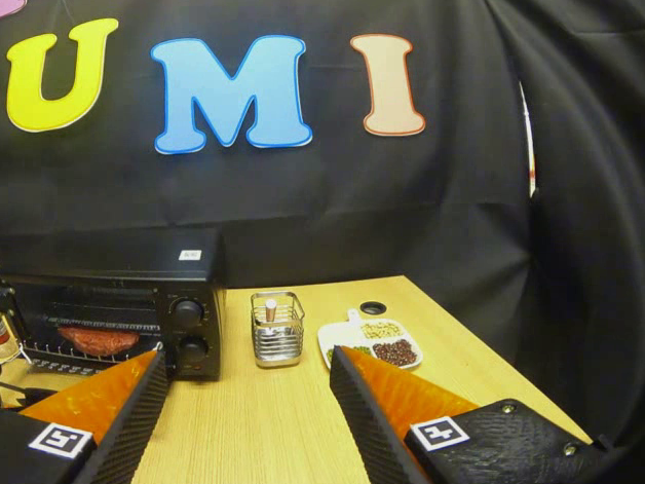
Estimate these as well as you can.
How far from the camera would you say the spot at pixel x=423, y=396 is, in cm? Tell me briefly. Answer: Close to 10.4 centimetres.
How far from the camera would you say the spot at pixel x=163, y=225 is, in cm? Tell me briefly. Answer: Close to 66.2 centimetres.
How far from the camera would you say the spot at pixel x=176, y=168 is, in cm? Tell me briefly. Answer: Close to 63.6 centimetres.
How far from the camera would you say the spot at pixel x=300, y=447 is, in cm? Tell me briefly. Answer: Close to 30.6 centimetres.
